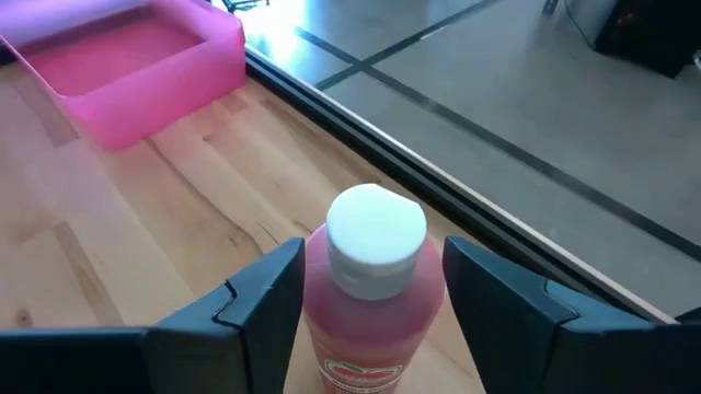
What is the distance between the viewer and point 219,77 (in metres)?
0.379

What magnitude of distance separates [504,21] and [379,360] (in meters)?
2.694

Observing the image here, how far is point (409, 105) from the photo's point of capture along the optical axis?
1.756m

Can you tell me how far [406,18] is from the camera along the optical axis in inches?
92.37

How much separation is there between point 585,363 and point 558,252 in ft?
0.767

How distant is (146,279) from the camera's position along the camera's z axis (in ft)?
0.846

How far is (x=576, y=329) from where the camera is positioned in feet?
0.183

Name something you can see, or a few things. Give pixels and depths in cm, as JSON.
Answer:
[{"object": "white cap", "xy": [376, 274], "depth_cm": 9.3}]

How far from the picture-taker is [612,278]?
117.0 centimetres

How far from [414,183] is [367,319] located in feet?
0.689

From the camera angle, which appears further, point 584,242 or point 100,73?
point 584,242

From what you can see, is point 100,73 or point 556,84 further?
point 556,84

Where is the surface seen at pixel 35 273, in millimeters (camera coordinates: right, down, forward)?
(-231, 59, 260)

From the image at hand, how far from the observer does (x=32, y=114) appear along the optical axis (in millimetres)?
377

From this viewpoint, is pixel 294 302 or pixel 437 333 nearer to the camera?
pixel 294 302

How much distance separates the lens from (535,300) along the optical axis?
0.066 m

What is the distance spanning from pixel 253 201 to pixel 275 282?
0.782 ft

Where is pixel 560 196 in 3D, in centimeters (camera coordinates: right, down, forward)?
(83.2, 1.2, 139.0)
